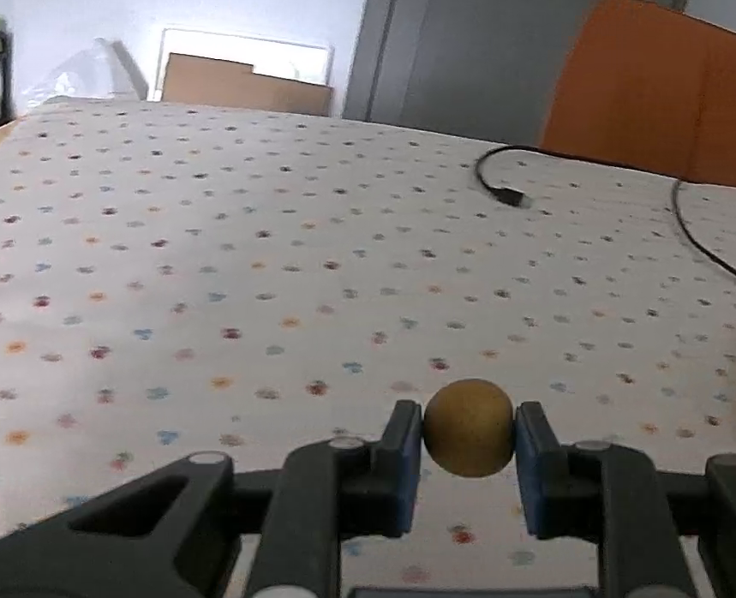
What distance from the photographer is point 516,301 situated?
31.9 centimetres

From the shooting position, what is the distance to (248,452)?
21.2cm

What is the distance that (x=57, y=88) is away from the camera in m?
1.362

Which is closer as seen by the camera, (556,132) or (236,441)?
(236,441)

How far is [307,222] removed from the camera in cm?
35.3

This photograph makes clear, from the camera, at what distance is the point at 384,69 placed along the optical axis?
5.272 feet

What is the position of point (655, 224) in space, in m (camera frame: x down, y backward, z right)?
(-0.055, -0.442, 0.214)

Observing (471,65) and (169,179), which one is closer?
(169,179)

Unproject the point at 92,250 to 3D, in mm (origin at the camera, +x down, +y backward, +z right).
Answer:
(-22, -295, -138)

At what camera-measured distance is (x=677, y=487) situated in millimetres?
90

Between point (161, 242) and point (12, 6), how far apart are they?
1631mm

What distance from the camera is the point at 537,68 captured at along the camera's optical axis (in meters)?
1.608

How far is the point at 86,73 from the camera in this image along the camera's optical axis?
4.459ft

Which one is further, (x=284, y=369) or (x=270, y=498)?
(x=284, y=369)

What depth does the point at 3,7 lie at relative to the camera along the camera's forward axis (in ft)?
4.702

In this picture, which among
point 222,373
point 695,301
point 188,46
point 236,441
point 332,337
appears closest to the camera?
point 236,441

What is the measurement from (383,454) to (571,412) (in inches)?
6.54

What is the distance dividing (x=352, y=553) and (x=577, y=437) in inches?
4.19

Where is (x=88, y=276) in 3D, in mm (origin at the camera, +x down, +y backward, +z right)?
(-9, -278, -131)

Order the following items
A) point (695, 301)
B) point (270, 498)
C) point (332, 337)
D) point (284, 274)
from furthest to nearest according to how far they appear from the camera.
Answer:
point (695, 301), point (284, 274), point (332, 337), point (270, 498)

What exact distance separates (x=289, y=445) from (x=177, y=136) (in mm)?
283

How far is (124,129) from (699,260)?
0.417 m

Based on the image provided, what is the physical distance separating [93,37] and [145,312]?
157.8cm
